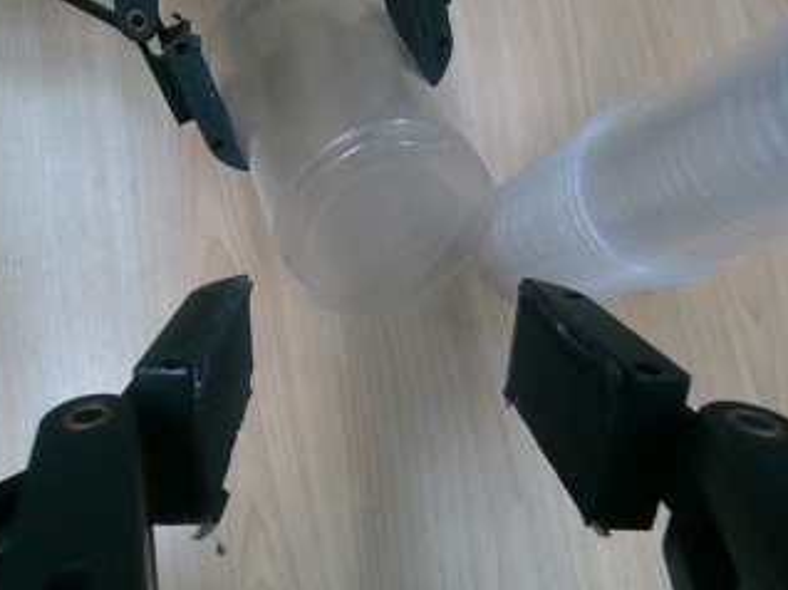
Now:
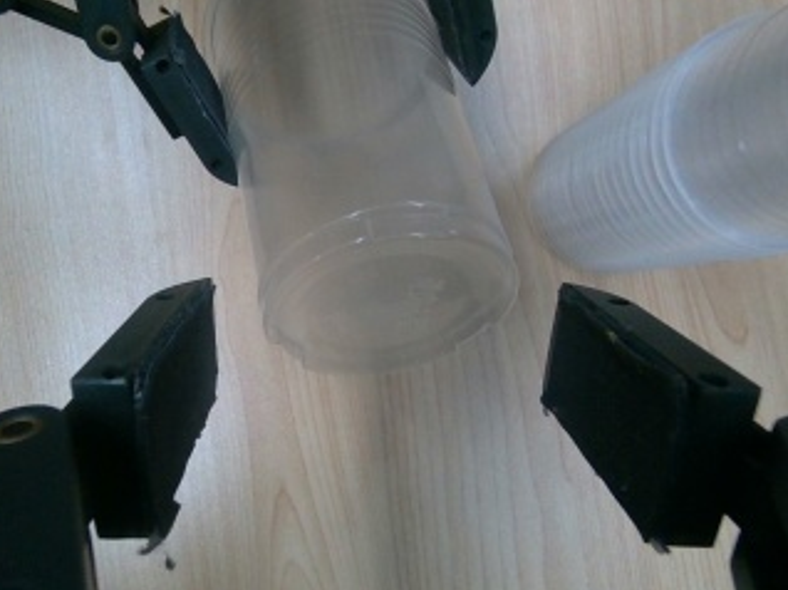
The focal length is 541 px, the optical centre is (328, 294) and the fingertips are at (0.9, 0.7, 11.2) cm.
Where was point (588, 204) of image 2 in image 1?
[525, 249]
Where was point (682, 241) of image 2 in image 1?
[602, 277]
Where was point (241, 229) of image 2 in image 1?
[219, 266]
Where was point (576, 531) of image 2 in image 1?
[527, 547]
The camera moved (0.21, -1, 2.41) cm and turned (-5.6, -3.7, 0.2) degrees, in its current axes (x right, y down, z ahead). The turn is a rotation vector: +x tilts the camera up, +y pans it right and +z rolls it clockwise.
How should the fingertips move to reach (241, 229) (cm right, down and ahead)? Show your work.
Match in image 1: (219, 266)
Lens distortion: small, but the parallax is too slight for a reliable depth
Estimated depth ≈ 23.7 cm
Right of the camera = (x - centre x) × depth / focal length = (241 - 328) × 23.7 / 541 = -3.8 cm
Down from the camera = (y - centre y) × depth / focal length = (229 - 294) × 23.7 / 541 = -2.8 cm
Offset = (right, down, depth) - fingertips = (-3.8, -2.8, 23.7) - (0.9, 0.7, 11.2) = (-4.7, -3.5, 12.5) cm
Is that point where the fingertips would close? no
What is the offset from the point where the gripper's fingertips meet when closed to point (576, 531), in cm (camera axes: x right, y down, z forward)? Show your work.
Match in image 1: (527, 547)
Lens distortion: small
With the camera's turn undone = (527, 547) rotated by (5.6, 3.7, -0.2) degrees = (560, 490)
Parallax in y = 490 - 531 = -41 px
Pixels from centre = 490 - 294 = 196 px
Depth = (focal length × move down - pixels from centre × move ahead) / parallax = (541 × (-1) - 196 × 2.41) / (-41) = (-541 - 472.36) / (-41) = -1013.36 / (-41) = 24.7 cm
Right of the camera ≈ 11.4 cm
Down from the camera ≈ 10.9 cm
Offset = (right, down, depth) - fingertips = (11.4, 10.9, 24.7) - (0.9, 0.7, 11.2) = (10.5, 10.2, 13.5) cm
Is that point where the fingertips would close? no
